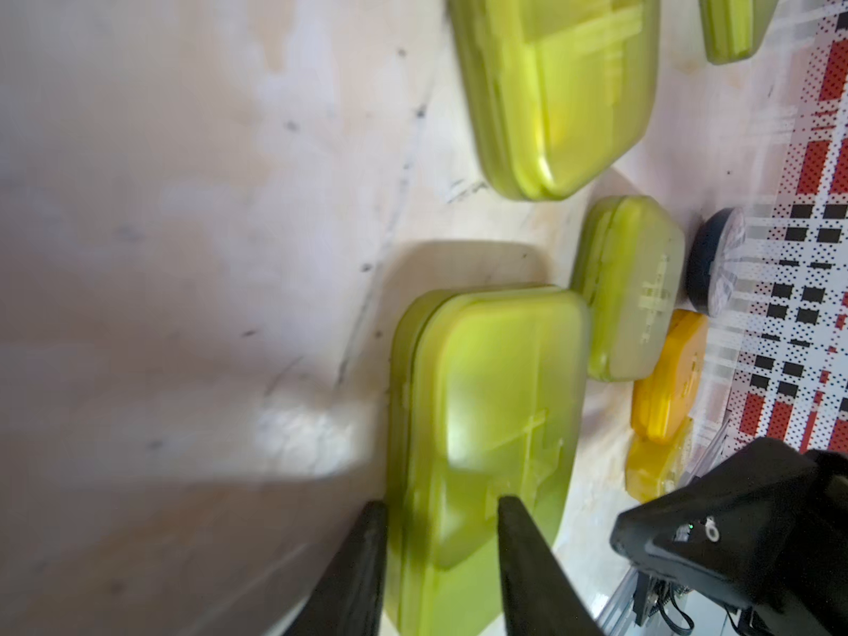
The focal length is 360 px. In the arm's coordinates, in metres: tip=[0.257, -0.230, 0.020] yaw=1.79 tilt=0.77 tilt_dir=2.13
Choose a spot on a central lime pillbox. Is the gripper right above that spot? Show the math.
Central lime pillbox: pixel (487, 386)
Where the gripper would land: (439, 516)
Offset right in the picture ~ 0.010 m
Offset up in the picture ~ 0.034 m
Picture right, in the arm's axes = (cos(yaw), sin(yaw)) = (cos(1.79), sin(1.79)) = (-0.217, 0.976)
Picture up, in the arm's axes = (-sin(yaw), cos(yaw)) = (-0.976, -0.217)
Move = offset right * picture right + offset up * picture up = 0.010 * (-0.217, 0.976) + 0.034 * (-0.976, -0.217) = (-0.035, 0.002) m
Goal = tip + move = (0.257, -0.230) + (-0.035, 0.002) = (0.222, -0.228) m
Distance to move = sqrt((-0.035)**2 + 0.002**2) = 0.035 m
Lined up (within 0.02 m)? 0.035 >= 0.02, so no
